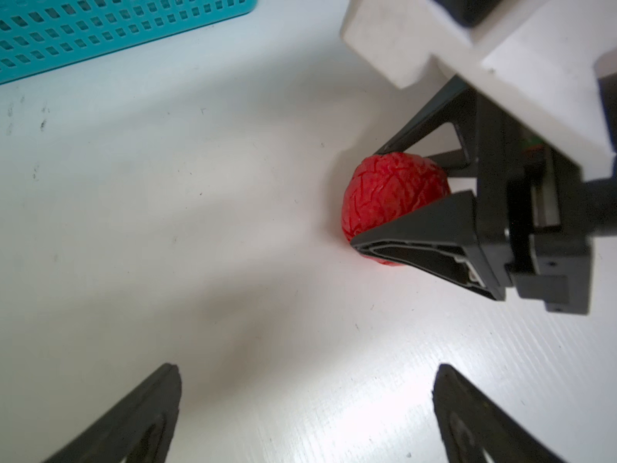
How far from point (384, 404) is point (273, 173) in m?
0.18

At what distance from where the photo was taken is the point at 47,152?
20.1 cm

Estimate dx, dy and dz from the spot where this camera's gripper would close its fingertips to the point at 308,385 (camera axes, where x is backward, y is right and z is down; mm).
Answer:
(-82, 1, 49)

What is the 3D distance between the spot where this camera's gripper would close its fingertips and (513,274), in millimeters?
92

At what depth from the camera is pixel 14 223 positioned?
187mm

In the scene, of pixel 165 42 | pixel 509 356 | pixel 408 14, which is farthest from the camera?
pixel 165 42

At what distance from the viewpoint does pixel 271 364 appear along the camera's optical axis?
0.18 m

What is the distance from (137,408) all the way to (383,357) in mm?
156

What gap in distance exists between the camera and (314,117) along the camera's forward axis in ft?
0.74

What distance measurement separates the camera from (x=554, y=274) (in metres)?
0.10

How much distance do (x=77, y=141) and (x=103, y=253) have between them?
0.09 m

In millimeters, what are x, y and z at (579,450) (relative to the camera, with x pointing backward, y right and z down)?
(-183, 189, 143)

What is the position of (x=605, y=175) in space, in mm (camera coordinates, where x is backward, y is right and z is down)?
(-79, 90, -16)

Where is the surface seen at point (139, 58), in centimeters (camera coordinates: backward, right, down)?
(-22.9, -15.2, -14.5)

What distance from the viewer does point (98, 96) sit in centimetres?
21.7

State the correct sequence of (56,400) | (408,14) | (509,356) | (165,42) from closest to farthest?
(408,14) → (56,400) → (509,356) → (165,42)

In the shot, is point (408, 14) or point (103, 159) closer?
point (408, 14)

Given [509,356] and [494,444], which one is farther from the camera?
[509,356]

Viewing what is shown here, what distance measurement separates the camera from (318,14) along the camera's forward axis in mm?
255

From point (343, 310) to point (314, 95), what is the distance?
17.5 cm

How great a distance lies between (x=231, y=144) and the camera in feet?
0.70

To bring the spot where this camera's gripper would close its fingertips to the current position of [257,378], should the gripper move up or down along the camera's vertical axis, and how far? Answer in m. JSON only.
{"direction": "down", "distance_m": 0.044}

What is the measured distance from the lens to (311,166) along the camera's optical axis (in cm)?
21.4

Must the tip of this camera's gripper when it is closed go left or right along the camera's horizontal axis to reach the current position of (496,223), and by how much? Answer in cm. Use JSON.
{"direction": "right", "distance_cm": 7.1}

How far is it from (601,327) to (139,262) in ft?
1.17

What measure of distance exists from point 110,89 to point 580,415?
437 millimetres

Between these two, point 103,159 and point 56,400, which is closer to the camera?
point 56,400
